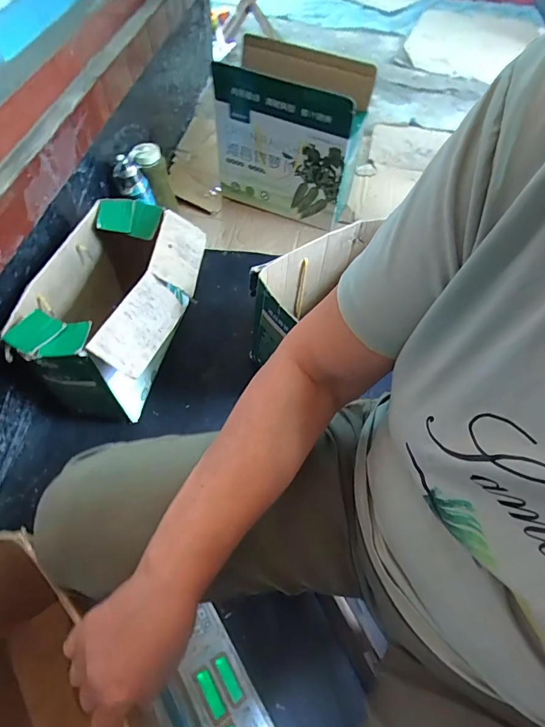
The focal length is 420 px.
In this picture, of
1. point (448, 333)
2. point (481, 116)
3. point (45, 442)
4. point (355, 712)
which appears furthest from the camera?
point (45, 442)

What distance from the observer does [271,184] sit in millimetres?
1123

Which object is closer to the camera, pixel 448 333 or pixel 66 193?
pixel 448 333

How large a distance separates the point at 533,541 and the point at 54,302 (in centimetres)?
79.9

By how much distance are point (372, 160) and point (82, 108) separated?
873mm

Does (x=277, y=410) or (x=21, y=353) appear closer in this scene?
(x=277, y=410)

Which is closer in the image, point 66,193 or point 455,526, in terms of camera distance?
point 455,526

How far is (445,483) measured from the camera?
266mm

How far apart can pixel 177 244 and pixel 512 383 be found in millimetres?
692

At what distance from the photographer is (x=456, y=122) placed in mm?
1422

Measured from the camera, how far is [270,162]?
1.062 metres

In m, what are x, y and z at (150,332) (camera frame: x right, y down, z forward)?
(-0.205, -0.053, 0.704)

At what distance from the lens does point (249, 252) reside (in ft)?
3.684

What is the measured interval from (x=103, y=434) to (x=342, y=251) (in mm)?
588

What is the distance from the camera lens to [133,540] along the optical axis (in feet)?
1.123

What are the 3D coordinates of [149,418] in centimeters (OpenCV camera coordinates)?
(-24.9, 11.2, 84.8)

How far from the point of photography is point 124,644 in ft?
1.013

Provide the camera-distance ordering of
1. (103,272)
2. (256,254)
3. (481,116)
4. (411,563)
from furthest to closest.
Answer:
1. (256,254)
2. (103,272)
3. (411,563)
4. (481,116)

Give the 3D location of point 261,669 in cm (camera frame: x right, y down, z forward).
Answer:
(-1.7, 45.8, 62.6)

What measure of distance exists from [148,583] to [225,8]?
221.4cm

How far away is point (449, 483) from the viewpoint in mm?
263

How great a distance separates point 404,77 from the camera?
1560mm

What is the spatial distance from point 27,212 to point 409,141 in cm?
118.7
